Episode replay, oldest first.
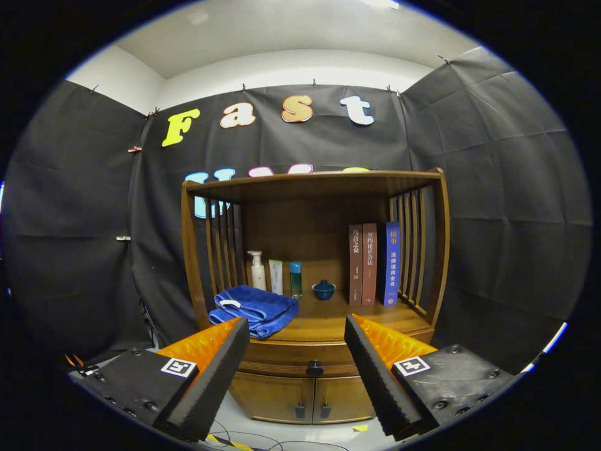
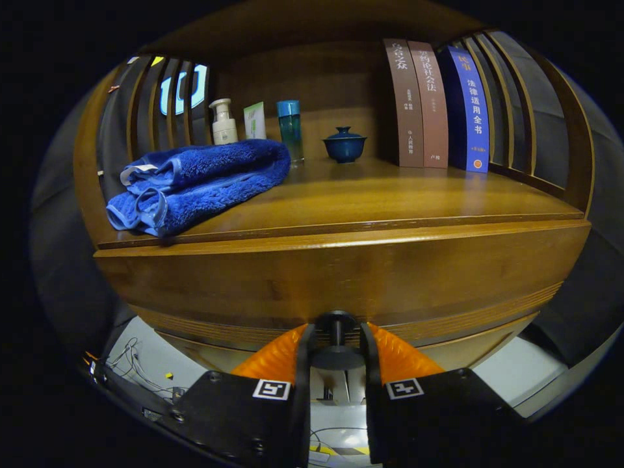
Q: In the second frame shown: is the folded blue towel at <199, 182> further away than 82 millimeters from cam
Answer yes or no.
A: yes
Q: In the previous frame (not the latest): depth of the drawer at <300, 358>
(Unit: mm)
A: ~353 millimeters
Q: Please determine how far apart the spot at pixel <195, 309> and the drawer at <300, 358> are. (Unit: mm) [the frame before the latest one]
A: ~262 millimeters
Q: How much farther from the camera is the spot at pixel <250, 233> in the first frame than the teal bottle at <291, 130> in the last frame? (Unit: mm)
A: 421 millimeters
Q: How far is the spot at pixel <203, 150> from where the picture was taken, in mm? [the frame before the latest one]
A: ~1127 millimeters
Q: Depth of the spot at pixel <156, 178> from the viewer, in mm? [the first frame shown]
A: ~1073 millimeters
